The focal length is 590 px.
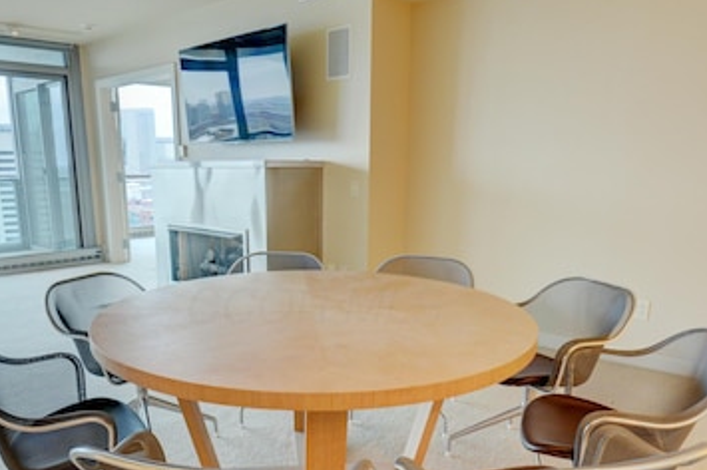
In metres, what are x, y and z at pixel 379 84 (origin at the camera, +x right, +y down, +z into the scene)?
(0.17, -1.08, 4.50)

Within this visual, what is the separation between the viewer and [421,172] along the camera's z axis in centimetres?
476

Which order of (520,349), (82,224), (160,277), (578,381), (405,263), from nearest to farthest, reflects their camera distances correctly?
(520,349) < (578,381) < (405,263) < (160,277) < (82,224)

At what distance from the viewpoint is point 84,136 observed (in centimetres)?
724

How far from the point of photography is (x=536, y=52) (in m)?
4.18

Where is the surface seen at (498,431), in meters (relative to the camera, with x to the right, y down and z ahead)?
(0.72, 0.98, 2.88)

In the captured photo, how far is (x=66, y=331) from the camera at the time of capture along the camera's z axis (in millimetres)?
2283

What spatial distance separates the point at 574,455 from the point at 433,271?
1586 millimetres

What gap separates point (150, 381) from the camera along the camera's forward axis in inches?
55.0

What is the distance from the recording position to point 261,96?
4.91 m

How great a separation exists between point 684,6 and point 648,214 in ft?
3.83

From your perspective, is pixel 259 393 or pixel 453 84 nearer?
pixel 259 393

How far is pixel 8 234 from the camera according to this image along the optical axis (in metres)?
6.79

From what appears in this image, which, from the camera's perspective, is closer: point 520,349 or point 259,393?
point 259,393

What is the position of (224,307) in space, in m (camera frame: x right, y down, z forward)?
(-0.47, 0.27, 2.06)

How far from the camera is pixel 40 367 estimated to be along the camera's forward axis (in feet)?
6.29

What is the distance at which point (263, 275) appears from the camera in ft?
8.81

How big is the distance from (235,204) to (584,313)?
3.02 m

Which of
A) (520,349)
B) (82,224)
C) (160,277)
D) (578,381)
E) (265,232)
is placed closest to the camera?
(520,349)

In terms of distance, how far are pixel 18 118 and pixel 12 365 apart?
240 inches

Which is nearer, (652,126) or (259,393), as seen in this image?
(259,393)

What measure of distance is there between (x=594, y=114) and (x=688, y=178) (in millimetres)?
685

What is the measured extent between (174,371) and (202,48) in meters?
4.48
